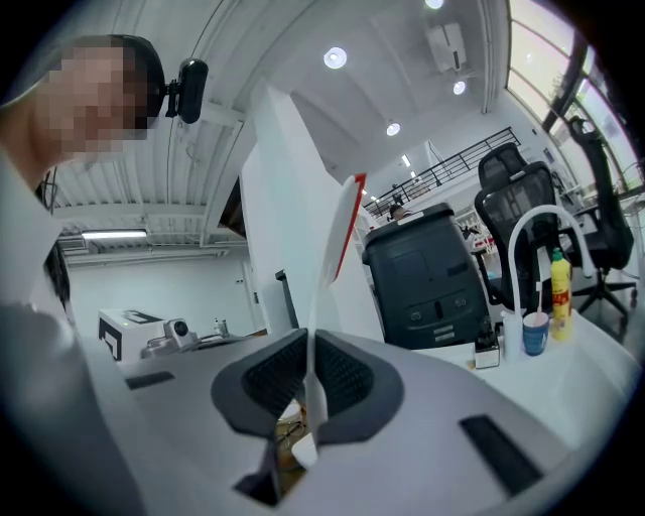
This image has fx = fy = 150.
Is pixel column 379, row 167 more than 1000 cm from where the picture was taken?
No

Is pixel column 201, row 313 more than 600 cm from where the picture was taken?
No

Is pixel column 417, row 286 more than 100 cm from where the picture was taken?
No

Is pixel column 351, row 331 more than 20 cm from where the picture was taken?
Yes

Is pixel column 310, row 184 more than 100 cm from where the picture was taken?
No

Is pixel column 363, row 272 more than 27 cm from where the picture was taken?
Yes

